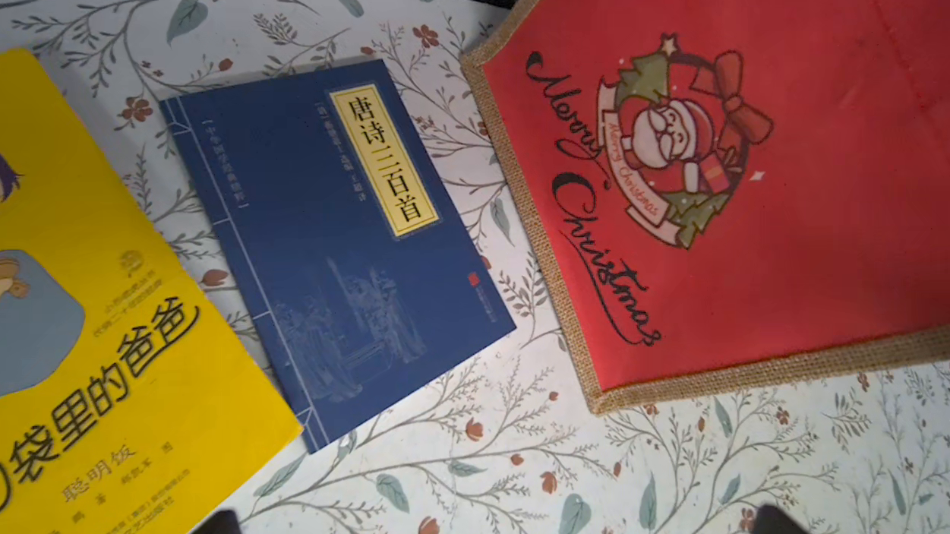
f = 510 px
Which of the yellow label at pixel (374,134) or the yellow book at pixel (19,403) could a straight wire from the camera reach using the shorter length?
Answer:
The yellow book
Would telling the robot to swing its gripper rightward in the camera frame send it toward it or away from it, with respect to the yellow book at pixel (19,403)?
Answer:
Away from it
Should I tell a person facing the camera to turn to their right from the blue book at pixel (364,279) to find the yellow book at pixel (19,403)?
Answer:
Yes
In a depth map from this camera where larger values mean farther, would the yellow book at pixel (19,403) have a smaller value than the yellow label at pixel (374,134)?
Answer:
Yes
